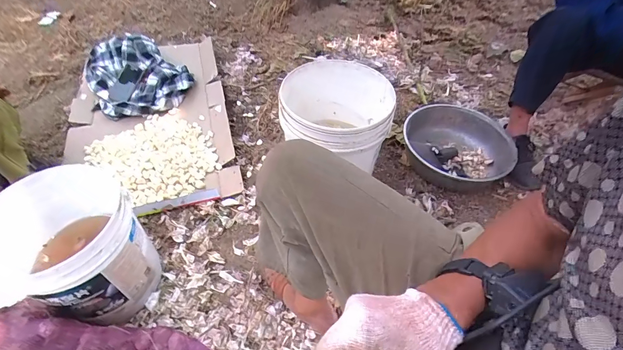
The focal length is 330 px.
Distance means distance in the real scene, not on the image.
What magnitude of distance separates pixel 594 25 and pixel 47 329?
62.17 inches

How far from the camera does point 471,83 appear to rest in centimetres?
172.8

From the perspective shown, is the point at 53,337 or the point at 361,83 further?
the point at 361,83

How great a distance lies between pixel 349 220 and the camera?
44.8 cm

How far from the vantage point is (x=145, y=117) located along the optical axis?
52.81 inches

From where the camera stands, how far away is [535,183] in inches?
44.96

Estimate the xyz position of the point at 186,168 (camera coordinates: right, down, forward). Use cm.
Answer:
(-42.4, -2.2, 112.6)

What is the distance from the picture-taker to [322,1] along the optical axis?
2325 mm

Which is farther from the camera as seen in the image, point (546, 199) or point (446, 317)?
point (546, 199)

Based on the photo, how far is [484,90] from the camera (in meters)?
1.67

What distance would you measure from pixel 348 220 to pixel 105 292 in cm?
58.1

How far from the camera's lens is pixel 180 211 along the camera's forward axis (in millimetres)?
1034

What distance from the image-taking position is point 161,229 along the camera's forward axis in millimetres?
999

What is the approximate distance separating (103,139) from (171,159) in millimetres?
316

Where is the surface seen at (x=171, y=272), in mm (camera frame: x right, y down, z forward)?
(-376, 261, 893)

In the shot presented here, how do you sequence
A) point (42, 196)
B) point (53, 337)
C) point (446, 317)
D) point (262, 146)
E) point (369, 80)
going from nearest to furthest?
point (446, 317) < point (53, 337) < point (42, 196) < point (369, 80) < point (262, 146)

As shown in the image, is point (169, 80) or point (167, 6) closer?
point (169, 80)

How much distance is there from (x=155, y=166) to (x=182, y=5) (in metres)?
1.51

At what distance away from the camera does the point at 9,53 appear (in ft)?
5.54

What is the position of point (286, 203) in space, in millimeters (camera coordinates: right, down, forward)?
(-36, 40, 474)

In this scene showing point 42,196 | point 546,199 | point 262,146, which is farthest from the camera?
point 262,146

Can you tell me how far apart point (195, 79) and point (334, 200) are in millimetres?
1261

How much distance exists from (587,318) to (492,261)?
0.503 feet
